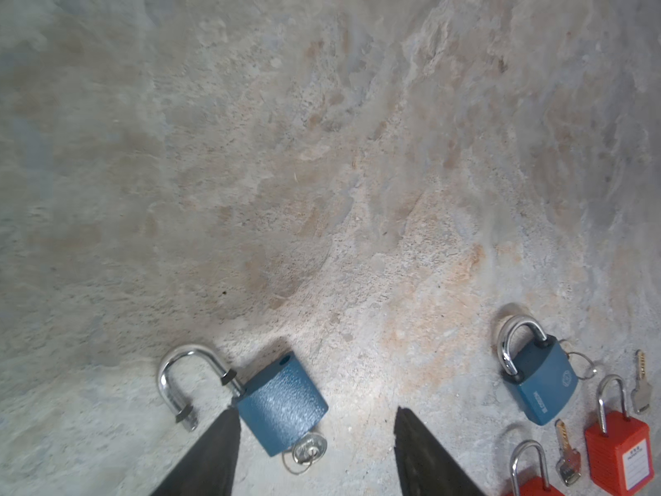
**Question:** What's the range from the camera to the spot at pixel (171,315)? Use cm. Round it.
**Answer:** About 13 centimeters

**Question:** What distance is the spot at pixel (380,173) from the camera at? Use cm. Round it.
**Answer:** About 16 centimeters

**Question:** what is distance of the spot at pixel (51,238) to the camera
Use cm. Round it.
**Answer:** About 11 centimeters

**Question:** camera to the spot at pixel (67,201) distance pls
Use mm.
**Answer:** About 115 millimeters

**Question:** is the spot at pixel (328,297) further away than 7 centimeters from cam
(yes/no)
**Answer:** Yes

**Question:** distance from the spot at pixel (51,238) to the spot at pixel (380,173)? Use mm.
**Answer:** About 160 millimeters

